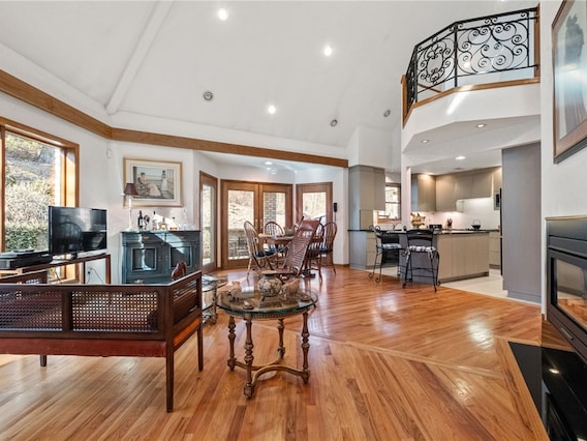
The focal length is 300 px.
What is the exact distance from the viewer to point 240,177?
23.0 ft

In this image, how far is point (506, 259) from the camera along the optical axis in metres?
4.29

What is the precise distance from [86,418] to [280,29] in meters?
5.17

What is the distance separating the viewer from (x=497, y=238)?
6394 mm

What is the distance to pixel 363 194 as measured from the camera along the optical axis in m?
6.88

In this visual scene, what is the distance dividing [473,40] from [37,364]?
881cm

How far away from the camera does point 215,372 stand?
7.11 ft

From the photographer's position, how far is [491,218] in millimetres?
6959

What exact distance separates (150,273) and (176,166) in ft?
6.16

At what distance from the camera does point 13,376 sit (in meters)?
2.12

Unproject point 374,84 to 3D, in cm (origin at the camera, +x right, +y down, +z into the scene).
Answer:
(169, -283, 615)

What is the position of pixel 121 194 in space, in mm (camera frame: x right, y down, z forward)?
(-2756, -424, 4756)

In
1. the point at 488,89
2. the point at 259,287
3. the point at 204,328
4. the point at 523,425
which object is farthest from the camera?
the point at 488,89

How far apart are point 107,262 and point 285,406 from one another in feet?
11.5

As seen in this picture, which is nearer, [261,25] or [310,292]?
[310,292]

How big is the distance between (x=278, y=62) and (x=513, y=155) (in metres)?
3.93

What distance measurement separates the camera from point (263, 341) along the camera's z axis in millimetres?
2742

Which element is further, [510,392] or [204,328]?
[204,328]

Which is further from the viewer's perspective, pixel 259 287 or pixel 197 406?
pixel 259 287

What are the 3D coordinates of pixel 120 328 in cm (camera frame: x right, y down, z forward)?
(-102, 63, 175)

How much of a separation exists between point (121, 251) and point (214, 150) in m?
2.32

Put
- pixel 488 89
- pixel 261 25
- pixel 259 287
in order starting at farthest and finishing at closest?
pixel 261 25 → pixel 488 89 → pixel 259 287

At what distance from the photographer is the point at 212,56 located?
4629 millimetres
